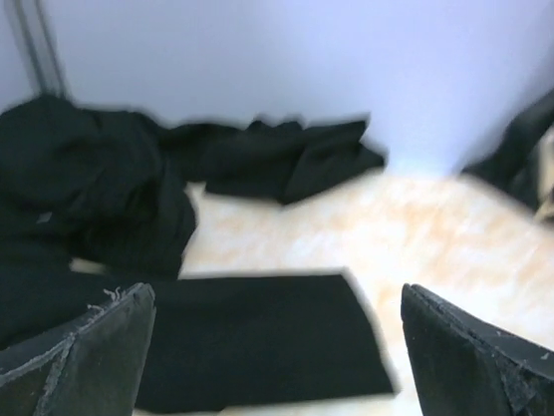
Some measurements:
The horizontal offset in the image from the tool tip to the black cloth at pixel (80, 174) is 18.9cm to the left.
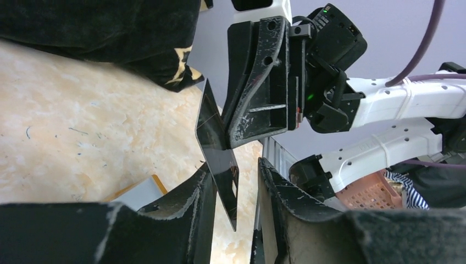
The horizontal offset in the image from the tool tip to the dark card at pixel (211, 135) is 1.5cm to the left.
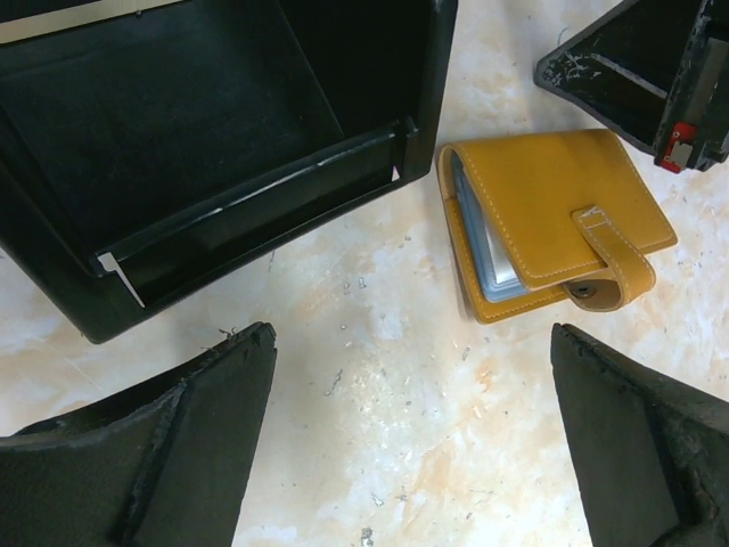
The horizontal offset in the image from the tool tip to the card holder at pixel (555, 217) is 6.1cm to the right.
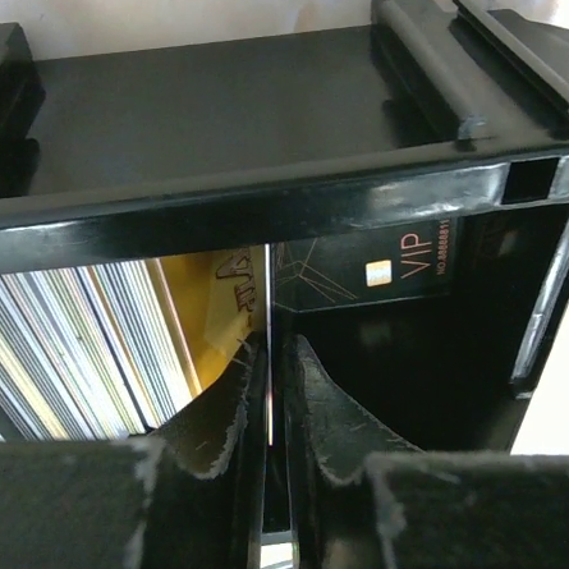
The horizontal offset in the image from the tool tip to the black VIP card at pixel (389, 264) is 3.8cm to the right.
